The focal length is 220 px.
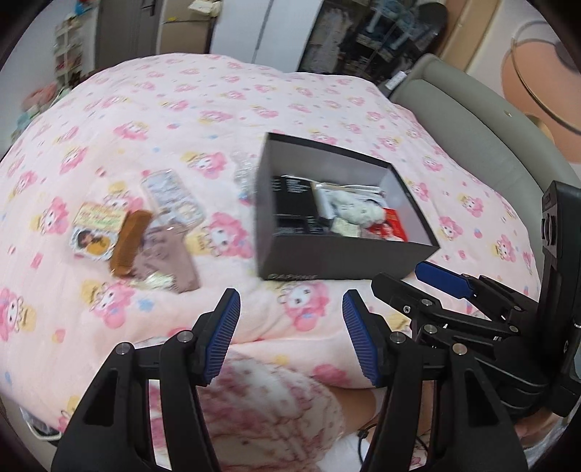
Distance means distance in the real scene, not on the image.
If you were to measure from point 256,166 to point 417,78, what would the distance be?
1446mm

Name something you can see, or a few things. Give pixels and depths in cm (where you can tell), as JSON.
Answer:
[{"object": "brownish pouch", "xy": [167, 261], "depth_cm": 27.4}, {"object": "grey padded headboard", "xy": [472, 120]}, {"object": "white plush", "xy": [358, 212], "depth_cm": 37.2}, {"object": "cartoon card", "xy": [96, 232], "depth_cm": 26.0}, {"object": "brown comb", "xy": [129, 241], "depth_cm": 27.8}, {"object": "clear case", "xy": [173, 198]}]

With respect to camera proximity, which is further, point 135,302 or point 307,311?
point 307,311

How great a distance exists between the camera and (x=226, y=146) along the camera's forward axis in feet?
1.55

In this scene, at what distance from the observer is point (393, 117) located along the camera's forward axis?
0.85 meters

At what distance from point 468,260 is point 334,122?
64.2 cm

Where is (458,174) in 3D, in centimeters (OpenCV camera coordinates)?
(60.7, -22.6, 60.7)

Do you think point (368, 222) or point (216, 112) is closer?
point (368, 222)

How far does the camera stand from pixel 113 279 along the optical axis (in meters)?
0.24

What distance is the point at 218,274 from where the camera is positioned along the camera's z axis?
299mm

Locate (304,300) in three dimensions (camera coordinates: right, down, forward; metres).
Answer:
(0.021, 0.088, 0.305)

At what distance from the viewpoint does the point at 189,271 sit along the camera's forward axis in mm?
281

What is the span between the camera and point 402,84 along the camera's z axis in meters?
1.12

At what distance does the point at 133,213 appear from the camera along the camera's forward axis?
30.8 centimetres

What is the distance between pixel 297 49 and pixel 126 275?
80.31 inches

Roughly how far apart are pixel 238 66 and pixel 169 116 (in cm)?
64.1

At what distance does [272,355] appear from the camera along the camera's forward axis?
0.839 ft

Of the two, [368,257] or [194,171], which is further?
[194,171]
